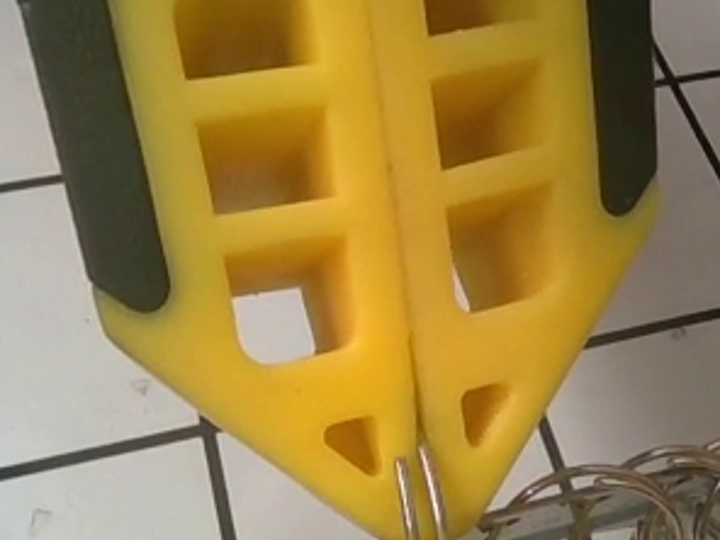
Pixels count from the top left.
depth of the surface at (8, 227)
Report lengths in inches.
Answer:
12.6 in
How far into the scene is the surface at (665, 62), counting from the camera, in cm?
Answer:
37.7 cm
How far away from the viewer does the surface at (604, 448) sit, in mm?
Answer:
294 mm
